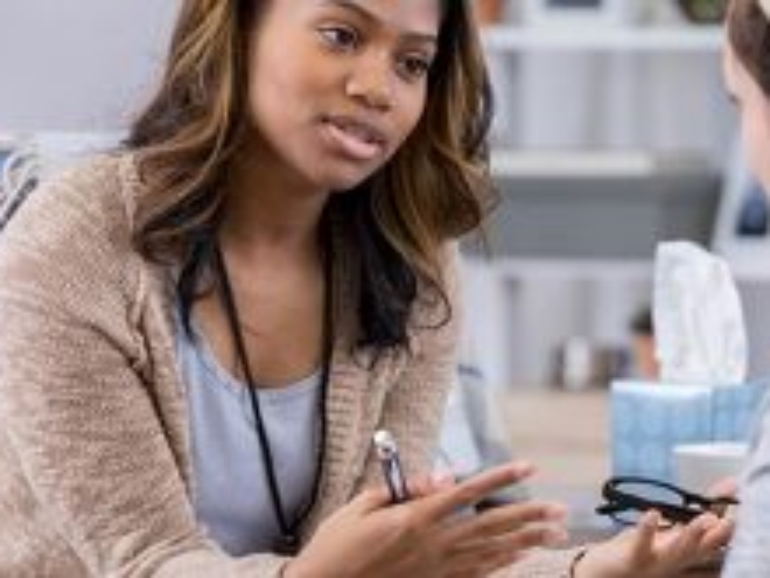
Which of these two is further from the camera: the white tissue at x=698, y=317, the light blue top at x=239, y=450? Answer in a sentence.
My answer is the white tissue.
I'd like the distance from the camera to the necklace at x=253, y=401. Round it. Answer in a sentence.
It's roughly 3.6 m from the lens.
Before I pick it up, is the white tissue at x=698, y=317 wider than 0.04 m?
yep
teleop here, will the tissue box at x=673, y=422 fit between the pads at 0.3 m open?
yep
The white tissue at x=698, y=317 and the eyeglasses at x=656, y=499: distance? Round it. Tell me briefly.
Just about 0.6 m.
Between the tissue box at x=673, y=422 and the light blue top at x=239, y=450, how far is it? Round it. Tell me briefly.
Approximately 0.6 m.
